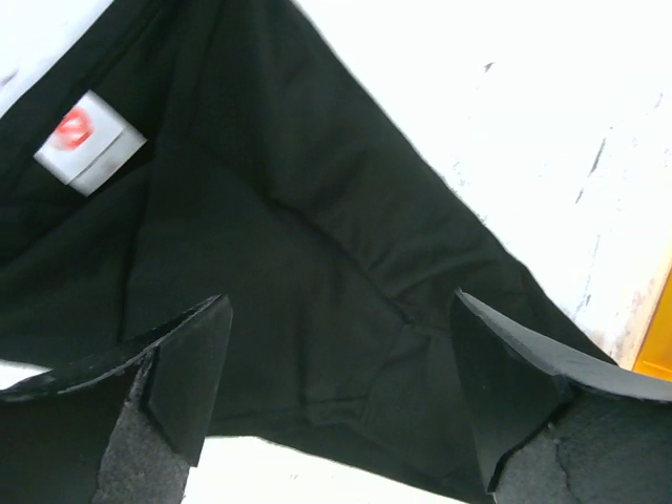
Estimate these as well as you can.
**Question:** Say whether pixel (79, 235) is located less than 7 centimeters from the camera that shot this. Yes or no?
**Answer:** No

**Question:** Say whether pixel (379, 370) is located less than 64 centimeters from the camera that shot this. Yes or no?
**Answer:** Yes

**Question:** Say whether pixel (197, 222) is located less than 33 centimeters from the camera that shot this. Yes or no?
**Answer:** Yes

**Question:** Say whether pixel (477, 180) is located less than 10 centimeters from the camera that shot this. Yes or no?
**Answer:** No

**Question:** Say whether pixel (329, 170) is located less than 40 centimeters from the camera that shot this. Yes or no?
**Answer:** Yes

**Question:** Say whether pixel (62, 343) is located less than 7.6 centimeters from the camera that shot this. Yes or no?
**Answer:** No

